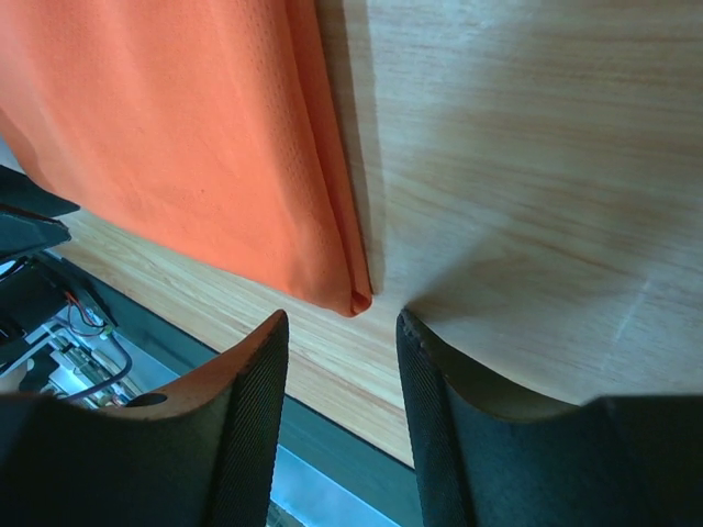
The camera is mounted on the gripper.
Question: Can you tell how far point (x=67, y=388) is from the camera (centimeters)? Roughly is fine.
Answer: 138 cm

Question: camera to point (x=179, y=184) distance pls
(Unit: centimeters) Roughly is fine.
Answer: 15 cm

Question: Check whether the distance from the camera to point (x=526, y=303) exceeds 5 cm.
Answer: Yep

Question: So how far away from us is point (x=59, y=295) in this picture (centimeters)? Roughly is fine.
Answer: 48 cm

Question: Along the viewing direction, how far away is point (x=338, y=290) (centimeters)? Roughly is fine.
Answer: 14 cm

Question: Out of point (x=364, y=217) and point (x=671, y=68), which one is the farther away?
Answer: Point (x=364, y=217)

